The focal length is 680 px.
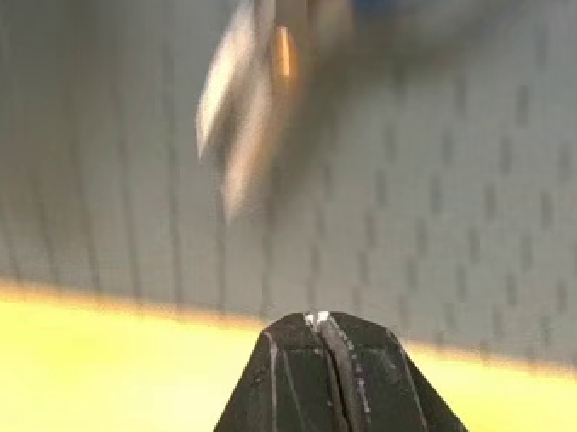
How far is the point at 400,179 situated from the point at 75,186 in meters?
0.162

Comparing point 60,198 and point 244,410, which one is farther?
point 60,198

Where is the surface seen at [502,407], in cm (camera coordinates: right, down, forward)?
(10.9, 9.8, 33.9)

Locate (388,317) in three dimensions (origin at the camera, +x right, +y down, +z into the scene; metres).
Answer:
(0.054, 0.055, 0.359)

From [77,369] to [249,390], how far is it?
29.7 cm

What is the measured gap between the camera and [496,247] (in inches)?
12.47

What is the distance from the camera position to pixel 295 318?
0.307ft

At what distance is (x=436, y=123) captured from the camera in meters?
0.281

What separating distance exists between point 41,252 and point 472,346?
246mm

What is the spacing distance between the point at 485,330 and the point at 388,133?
5.17 inches

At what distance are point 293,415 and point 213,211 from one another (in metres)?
0.265

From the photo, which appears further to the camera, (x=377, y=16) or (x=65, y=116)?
(x=65, y=116)

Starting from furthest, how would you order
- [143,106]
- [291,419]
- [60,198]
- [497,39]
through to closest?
[60,198] → [143,106] → [497,39] → [291,419]

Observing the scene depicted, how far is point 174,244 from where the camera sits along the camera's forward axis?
35.4 centimetres

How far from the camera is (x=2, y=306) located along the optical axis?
38.2 cm

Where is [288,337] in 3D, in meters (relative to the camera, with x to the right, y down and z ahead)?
(0.000, 0.016, 0.087)

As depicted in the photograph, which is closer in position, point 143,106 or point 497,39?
point 497,39

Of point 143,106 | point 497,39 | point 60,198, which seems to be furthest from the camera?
point 60,198

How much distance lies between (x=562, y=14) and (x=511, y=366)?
0.192 metres

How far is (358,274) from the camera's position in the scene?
0.343m

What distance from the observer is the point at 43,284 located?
39.5 cm

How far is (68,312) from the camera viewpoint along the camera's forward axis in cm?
38.1

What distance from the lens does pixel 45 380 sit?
34.3 cm
